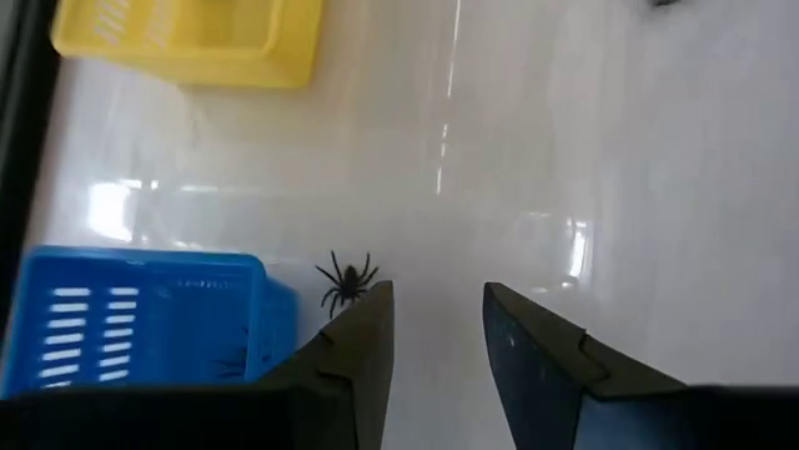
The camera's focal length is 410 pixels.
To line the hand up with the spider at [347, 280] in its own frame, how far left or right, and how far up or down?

3.8 centimeters left and 3.8 centimeters down

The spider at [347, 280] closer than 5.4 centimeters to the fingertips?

nope

